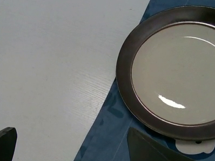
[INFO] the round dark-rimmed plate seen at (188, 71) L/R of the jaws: right
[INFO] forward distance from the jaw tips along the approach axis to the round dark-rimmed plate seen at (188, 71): 0.186 meters
